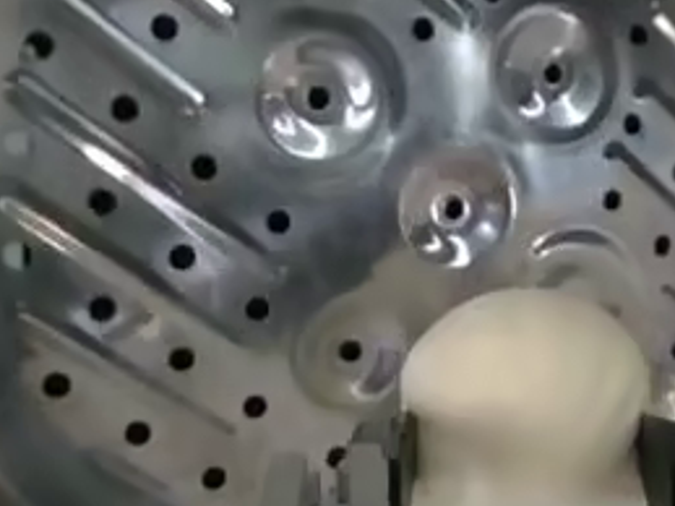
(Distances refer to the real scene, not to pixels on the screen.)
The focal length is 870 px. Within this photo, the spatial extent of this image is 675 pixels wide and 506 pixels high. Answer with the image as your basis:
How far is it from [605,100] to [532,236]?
0.160ft

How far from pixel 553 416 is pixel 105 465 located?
0.120 metres

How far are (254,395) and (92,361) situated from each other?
0.144 ft

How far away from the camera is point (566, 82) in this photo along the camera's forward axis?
0.258 metres

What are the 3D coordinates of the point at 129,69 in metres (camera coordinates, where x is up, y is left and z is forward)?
(0.048, 0.052, 0.235)

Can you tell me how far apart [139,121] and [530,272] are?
121mm

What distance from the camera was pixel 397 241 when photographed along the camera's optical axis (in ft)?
0.835

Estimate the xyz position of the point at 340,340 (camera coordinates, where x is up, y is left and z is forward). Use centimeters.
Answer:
(-2.5, -0.2, 25.4)

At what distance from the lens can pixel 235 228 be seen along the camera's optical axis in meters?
0.245

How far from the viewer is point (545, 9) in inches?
9.97

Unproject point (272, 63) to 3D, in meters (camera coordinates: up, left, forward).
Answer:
(0.051, 0.017, 0.241)

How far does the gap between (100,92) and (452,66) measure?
0.096 m

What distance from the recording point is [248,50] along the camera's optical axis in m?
0.239

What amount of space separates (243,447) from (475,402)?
0.070 metres

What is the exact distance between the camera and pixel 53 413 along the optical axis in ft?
0.782

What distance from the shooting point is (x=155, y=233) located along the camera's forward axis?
24.1 centimetres

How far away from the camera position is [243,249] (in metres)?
0.246

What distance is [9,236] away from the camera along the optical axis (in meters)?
0.231
